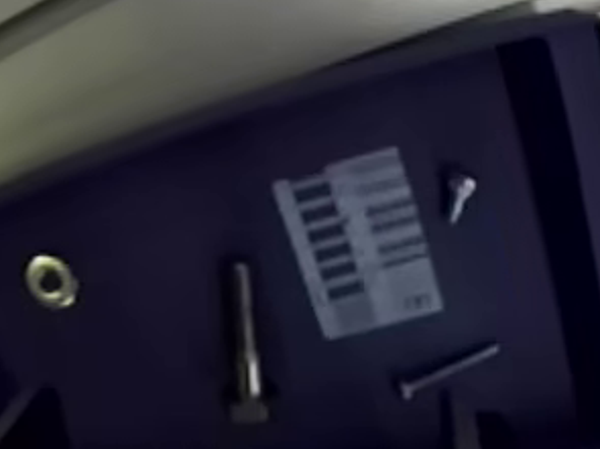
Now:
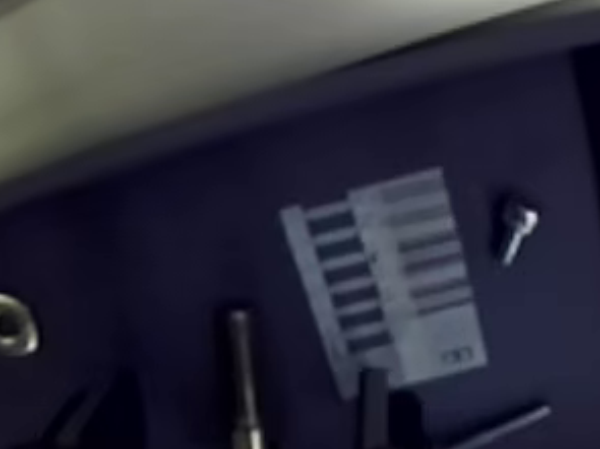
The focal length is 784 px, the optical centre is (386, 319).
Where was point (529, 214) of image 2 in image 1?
[469, 181]
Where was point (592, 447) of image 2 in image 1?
[537, 383]
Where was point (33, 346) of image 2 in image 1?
[72, 299]
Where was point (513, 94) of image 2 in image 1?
[453, 87]
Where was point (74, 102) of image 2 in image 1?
[108, 99]
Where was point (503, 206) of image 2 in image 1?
[448, 175]
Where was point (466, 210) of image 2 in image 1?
[419, 179]
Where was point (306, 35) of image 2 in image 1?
[290, 45]
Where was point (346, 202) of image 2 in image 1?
[323, 175]
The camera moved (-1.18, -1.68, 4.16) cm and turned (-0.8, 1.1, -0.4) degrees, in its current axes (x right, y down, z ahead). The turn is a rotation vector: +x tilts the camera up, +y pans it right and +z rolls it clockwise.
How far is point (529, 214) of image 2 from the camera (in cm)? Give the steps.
In image 1: (469, 181)
Lens distortion: small
With the camera's turn undone = (469, 181) rotated by (0.8, -1.1, 0.4) degrees = (455, 170)
Shift in x = 455 - 529 = -74 px
Pixels from centre = 455 - 386 = 69 px
Depth = (focal length * move right - pixels from centre * move ahead) / shift = (784 * (-1.18) - 69 * 4.16) / (-74) = (-925.12 - 287.04) / (-74) = -1212.16 / (-74) = 16.4 cm
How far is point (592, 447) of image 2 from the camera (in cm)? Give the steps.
In image 1: (537, 383)
Lens distortion: too large to triangulate
Depth by eye: about 19.8 cm
